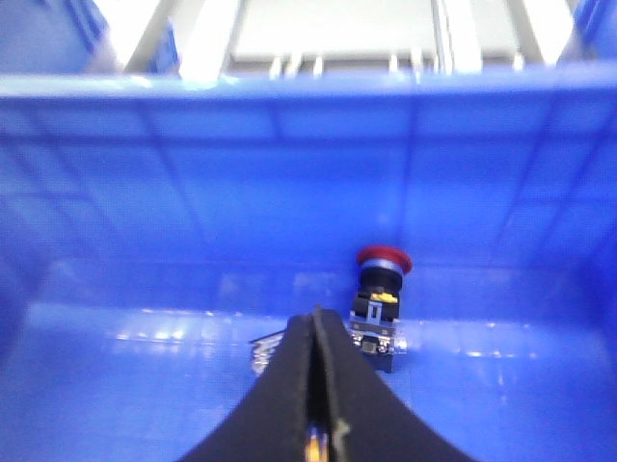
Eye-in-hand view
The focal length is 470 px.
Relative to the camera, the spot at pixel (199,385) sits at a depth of 31.0cm.
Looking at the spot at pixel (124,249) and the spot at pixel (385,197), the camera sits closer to the spot at pixel (385,197).
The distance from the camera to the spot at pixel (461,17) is 52.3cm.
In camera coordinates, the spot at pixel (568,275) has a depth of 32.7cm.
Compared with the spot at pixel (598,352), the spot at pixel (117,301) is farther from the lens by 5.0cm.
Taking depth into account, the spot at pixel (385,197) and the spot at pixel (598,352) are 16.7cm apart.
